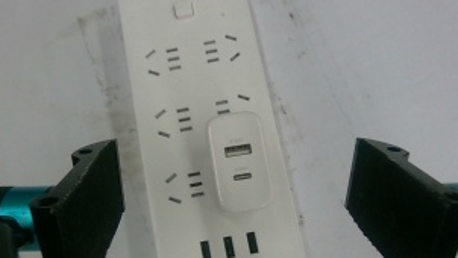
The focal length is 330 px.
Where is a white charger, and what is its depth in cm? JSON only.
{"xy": [238, 163], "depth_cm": 15.4}
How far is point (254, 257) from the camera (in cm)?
19.3
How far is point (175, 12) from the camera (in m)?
0.219
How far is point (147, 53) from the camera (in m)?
0.216
